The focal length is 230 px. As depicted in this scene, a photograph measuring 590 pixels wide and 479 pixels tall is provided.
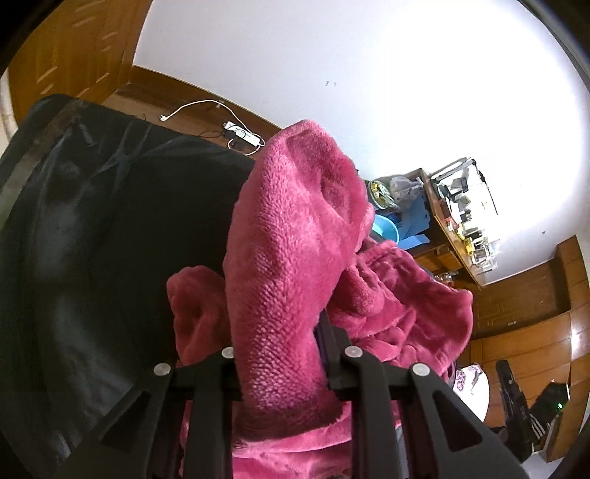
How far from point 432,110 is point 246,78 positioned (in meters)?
1.140

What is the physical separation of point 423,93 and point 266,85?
93.4 centimetres

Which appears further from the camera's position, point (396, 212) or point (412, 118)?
point (396, 212)

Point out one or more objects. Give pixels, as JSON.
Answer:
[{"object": "pink fleece garment", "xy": [291, 236]}]

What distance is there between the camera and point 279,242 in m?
0.080

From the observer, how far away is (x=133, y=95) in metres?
0.959

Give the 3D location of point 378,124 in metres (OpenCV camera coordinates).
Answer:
(0.535, -0.773, 1.178)

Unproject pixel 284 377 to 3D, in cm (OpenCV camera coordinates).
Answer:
(-0.2, 4.0, 6.4)

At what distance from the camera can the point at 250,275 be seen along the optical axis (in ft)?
0.250

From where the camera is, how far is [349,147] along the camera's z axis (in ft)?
4.533

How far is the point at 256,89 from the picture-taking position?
1.153 meters

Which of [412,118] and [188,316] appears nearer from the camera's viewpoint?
[188,316]

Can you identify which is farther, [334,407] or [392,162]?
[392,162]

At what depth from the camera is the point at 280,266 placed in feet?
0.253

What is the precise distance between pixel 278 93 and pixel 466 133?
1221mm

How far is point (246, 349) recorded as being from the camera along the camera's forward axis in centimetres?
6.8

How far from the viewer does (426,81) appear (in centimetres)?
83.0

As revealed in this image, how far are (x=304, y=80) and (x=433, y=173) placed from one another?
3.523ft
